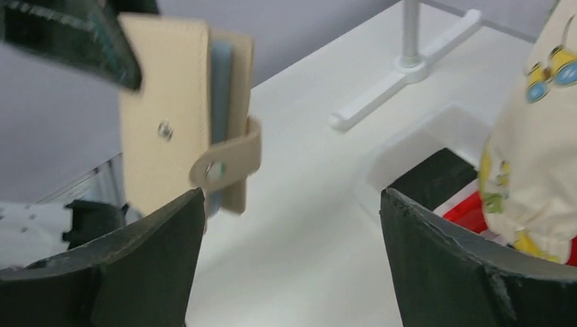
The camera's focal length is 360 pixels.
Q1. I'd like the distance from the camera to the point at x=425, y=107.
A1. 57.4 cm

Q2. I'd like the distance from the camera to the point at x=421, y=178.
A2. 48.5 cm

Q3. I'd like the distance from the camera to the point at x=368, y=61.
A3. 69.0 cm

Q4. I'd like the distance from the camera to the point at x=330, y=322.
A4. 41.0 cm

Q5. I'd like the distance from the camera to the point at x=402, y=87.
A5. 61.6 cm

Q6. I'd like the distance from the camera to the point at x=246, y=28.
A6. 71.0 cm

